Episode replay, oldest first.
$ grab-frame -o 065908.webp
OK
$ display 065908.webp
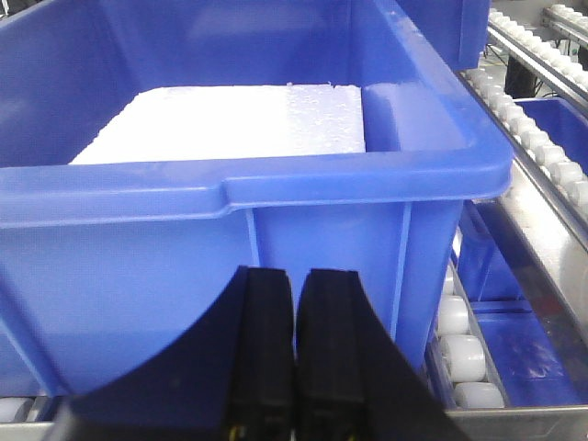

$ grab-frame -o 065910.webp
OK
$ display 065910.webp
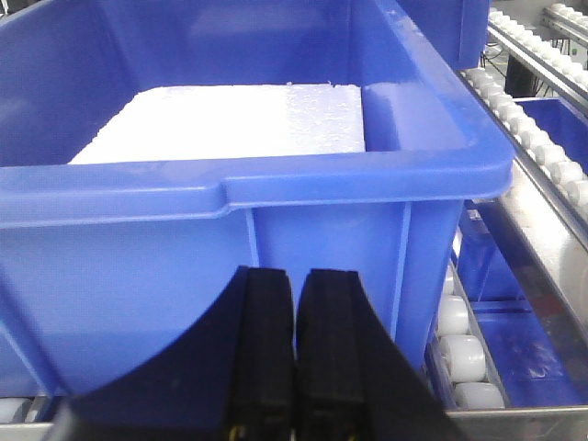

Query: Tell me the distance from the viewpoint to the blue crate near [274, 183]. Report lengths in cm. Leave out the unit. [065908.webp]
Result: 17.0
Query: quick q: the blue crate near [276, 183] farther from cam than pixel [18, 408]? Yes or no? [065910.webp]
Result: no
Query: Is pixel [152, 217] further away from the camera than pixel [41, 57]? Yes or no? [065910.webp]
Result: no
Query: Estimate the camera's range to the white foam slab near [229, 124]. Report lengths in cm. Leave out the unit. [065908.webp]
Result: 43.5
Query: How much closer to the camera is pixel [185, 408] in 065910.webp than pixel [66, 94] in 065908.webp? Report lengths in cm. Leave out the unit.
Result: 39.3
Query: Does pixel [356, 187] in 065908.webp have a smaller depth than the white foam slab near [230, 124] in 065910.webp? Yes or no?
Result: yes
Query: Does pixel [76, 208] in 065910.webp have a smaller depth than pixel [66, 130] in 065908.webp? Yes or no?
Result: yes
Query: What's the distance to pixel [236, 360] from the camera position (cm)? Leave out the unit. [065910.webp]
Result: 7.8
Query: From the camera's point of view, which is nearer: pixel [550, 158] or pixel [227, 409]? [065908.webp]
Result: pixel [227, 409]
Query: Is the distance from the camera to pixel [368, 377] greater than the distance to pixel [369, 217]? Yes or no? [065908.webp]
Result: no
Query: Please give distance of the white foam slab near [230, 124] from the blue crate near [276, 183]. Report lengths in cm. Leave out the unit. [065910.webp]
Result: 27.4
